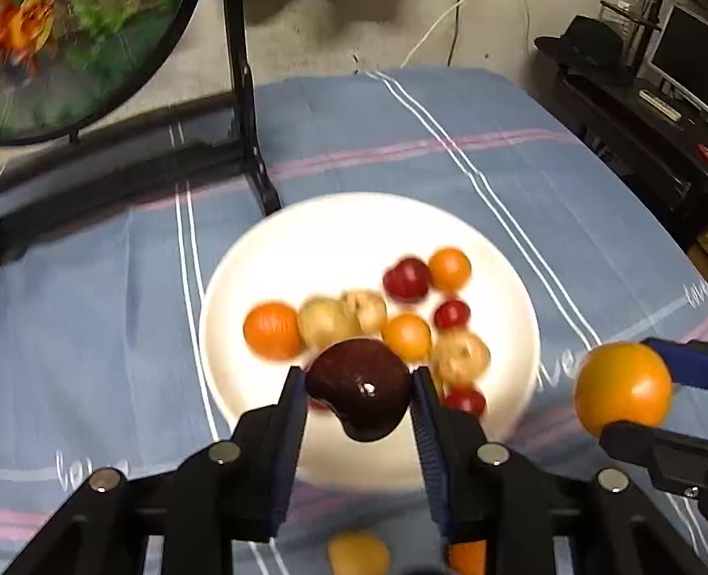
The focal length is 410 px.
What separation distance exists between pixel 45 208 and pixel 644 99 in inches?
51.59

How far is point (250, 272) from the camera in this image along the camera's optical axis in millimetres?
324

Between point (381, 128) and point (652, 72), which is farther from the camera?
point (652, 72)

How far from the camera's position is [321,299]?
0.259 m

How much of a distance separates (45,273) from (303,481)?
32.7cm

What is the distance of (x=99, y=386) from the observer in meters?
0.270

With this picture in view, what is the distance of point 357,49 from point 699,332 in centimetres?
102.4

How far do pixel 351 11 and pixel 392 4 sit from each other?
0.114 metres

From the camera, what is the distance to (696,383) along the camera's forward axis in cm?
11.3

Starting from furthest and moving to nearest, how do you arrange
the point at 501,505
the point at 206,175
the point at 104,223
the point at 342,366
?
the point at 206,175
the point at 104,223
the point at 342,366
the point at 501,505

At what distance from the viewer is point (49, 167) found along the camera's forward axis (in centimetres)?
29.0

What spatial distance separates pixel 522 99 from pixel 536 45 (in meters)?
0.726

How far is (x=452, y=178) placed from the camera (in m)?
0.417

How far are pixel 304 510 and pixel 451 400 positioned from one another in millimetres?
121

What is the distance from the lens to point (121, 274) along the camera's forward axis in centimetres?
33.3

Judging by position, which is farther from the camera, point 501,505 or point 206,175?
point 206,175

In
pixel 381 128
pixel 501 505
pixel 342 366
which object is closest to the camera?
pixel 501 505

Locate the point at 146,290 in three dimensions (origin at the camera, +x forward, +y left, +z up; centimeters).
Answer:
(32.6, 18.3, -0.4)

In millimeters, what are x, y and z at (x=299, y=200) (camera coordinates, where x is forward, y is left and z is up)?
(399, 55, 87)

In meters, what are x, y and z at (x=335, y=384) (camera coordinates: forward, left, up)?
(0.113, 0.005, -0.028)

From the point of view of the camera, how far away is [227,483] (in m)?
0.073

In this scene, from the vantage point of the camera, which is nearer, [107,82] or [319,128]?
[107,82]

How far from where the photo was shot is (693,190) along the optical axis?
70.4 centimetres
